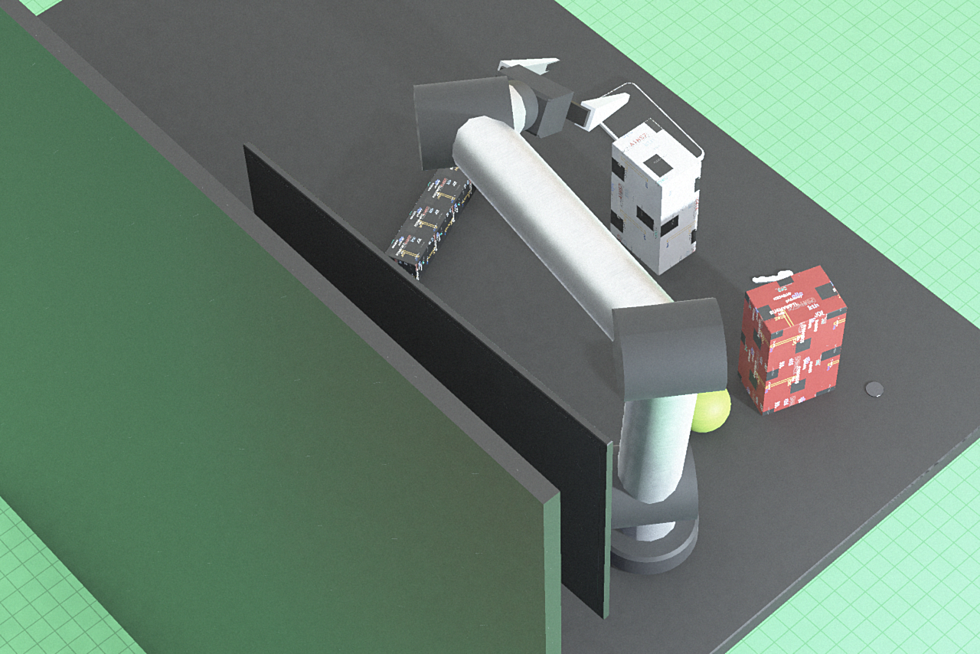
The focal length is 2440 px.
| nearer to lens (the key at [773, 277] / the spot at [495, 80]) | The spot at [495, 80]. |
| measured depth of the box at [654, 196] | 9.6 feet. |
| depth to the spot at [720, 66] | 14.6 feet. |
